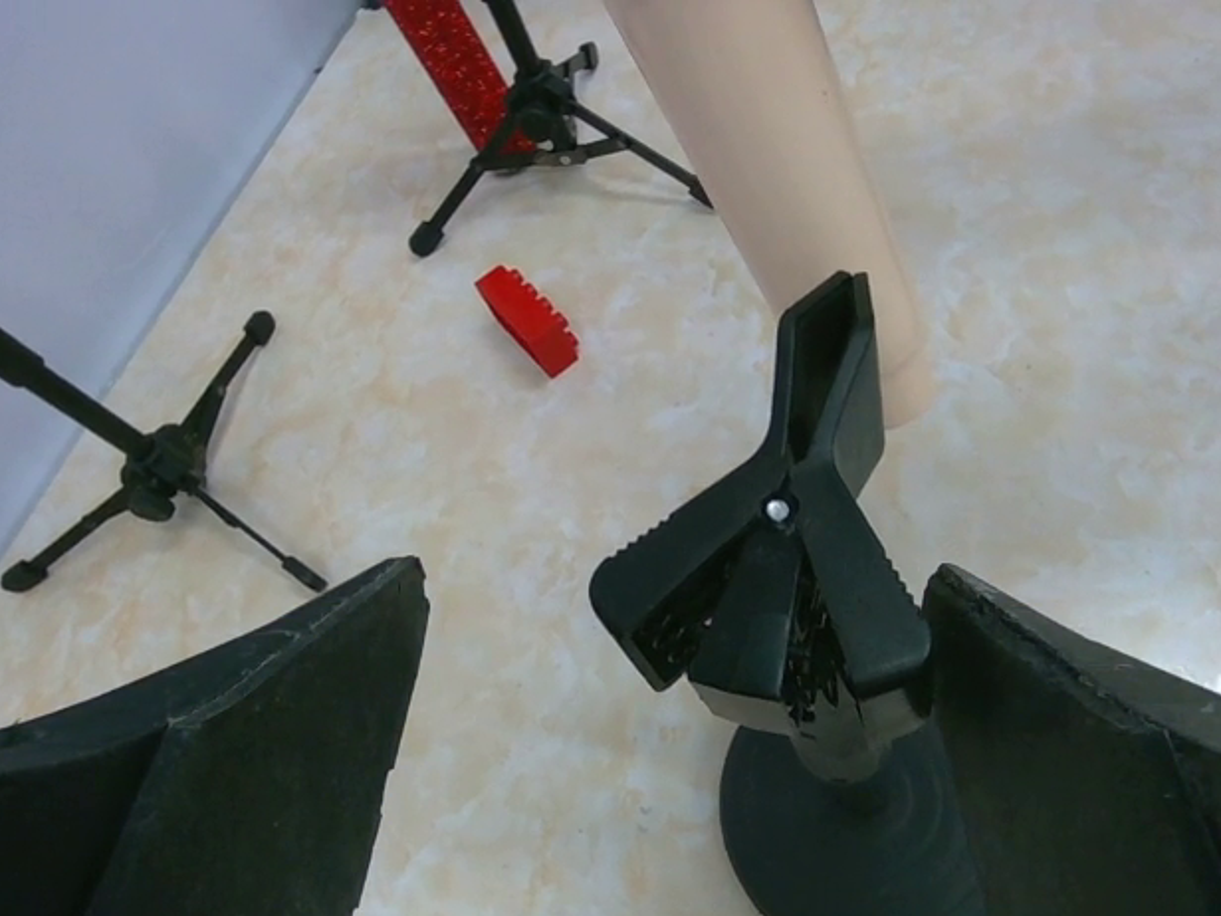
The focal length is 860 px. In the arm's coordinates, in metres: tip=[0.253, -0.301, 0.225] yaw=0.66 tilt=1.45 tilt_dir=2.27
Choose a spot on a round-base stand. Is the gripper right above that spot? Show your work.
Round-base stand: at (851, 857)
Spot straight below the gripper: (663, 587)
Gap right in the picture ~ 0.004 m
Gap up in the picture ~ -0.013 m
Picture right, in the arm's axes = (cos(yaw), sin(yaw)) = (cos(0.66), sin(0.66)) = (0.790, 0.613)
Picture up, in the arm's axes = (-sin(yaw), cos(yaw)) = (-0.613, 0.790)
Move = gap right * picture right + gap up * picture up = 0.004 * (0.790, 0.613) + (-0.013) * (-0.613, 0.790) = (0.011, -0.008) m
Target = tip + move = (0.253, -0.301) + (0.011, -0.008) = (0.264, -0.309) m
Distance to move = sqrt(0.011**2 + (-0.008)**2) = 0.014 m
Lined up (within 0.02 m)? 0.014 < 0.02, so yes
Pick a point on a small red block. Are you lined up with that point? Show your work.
Small red block: at (536, 326)
Spot straight below the gripper: (663, 587)
Gap right in the picture ~ -0.125 m
Gap up in the picture ~ 0.241 m
Picture right, in the arm's axes = (cos(yaw), sin(yaw)) = (cos(0.66), sin(0.66)) = (0.790, 0.613)
Picture up, in the arm's axes = (-sin(yaw), cos(yaw)) = (-0.613, 0.790)
Move = gap right * picture right + gap up * picture up = -0.125 * (0.790, 0.613) + 0.241 * (-0.613, 0.790) = (-0.246, 0.114) m
Target = tip + move = (0.253, -0.301) + (-0.246, 0.114) = (0.007, -0.187) m
Distance to move = sqrt((-0.246)**2 + 0.114**2) = 0.271 m
Lined up (within 0.02 m)? 0.271 >= 0.02, so no
